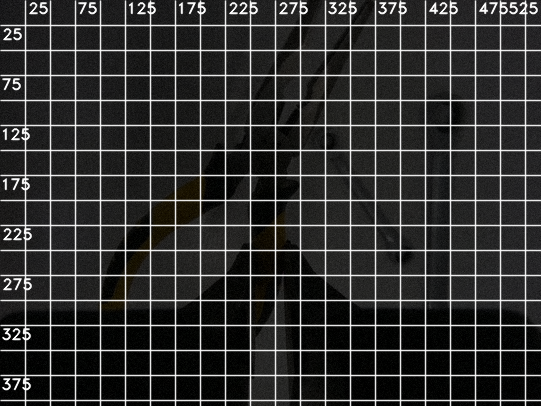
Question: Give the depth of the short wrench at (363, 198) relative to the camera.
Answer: 252 mm

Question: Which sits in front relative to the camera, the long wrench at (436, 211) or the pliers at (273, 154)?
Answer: the pliers

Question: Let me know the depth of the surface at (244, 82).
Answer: 215 mm

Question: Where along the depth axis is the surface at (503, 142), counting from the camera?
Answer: 265 mm

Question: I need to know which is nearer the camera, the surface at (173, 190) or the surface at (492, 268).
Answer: the surface at (173, 190)

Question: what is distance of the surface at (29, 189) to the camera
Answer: 208 mm

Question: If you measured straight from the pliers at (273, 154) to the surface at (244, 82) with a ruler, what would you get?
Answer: 116 mm

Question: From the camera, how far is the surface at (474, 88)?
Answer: 246 mm

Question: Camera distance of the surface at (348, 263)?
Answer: 269 mm

